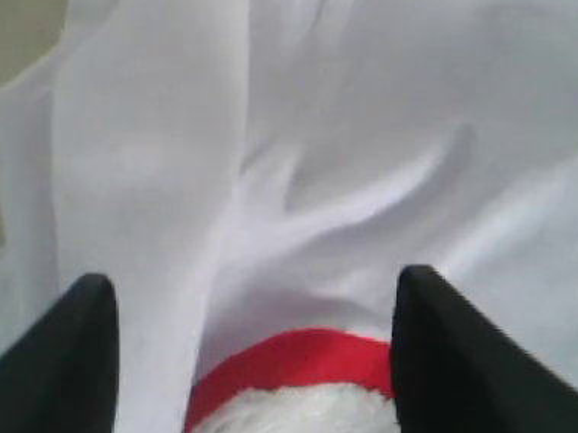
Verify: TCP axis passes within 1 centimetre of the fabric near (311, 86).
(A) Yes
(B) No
(B)
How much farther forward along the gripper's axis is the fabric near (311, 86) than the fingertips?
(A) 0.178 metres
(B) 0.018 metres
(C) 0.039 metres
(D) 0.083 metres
(D)
